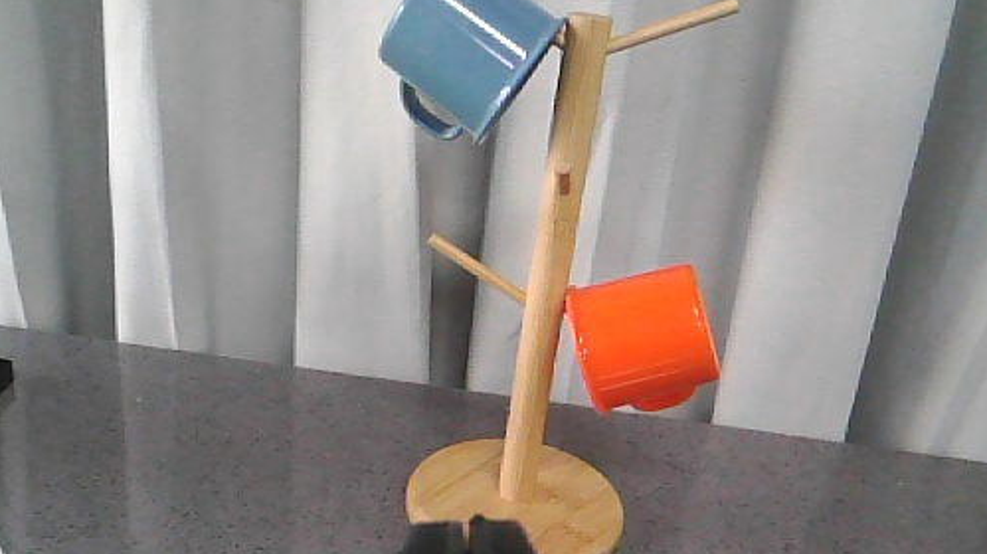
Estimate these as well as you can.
To place the cup at the orange mug, the robot would have to move it horizontally to the right in the image.
For the wooden mug tree at [515, 477] to end up where the cup at [465, 38] is, the camera-frame move is 0.03 metres to the left, 0.22 metres up and 0.12 metres back.
Toward the orange mug, the wooden mug tree must move in the image in this vertical direction: up.
